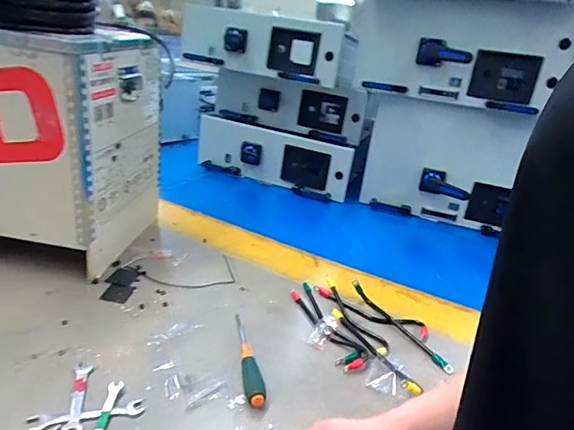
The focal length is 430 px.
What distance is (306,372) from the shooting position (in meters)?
0.719

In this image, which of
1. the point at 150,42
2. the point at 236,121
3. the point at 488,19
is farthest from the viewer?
the point at 236,121

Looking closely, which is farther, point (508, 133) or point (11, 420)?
point (508, 133)

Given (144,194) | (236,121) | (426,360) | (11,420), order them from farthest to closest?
1. (236,121)
2. (144,194)
3. (426,360)
4. (11,420)

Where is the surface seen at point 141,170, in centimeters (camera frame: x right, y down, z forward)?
(-33.8, -10.4, 100.7)

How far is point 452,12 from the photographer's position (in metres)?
1.194

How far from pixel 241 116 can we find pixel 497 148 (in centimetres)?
85.1

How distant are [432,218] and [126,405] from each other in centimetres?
107.5

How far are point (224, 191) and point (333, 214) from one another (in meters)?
0.359

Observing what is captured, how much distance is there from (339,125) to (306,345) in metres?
0.926

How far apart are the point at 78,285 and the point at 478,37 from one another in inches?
45.79

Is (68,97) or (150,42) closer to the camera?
(68,97)

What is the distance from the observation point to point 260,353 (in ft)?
2.399

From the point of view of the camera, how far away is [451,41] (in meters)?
1.207

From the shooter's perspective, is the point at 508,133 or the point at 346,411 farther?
the point at 508,133

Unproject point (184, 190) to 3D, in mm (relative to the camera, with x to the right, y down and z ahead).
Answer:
(-323, -78, 1360)

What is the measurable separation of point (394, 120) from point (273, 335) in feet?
2.697

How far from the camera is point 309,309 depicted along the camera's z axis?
872 millimetres

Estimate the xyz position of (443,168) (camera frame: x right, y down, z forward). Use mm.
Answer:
(477, -142, 1316)

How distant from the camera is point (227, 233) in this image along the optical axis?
3.742 feet

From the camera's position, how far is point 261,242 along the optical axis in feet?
3.720

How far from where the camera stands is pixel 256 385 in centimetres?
66.1

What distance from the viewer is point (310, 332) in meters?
0.800
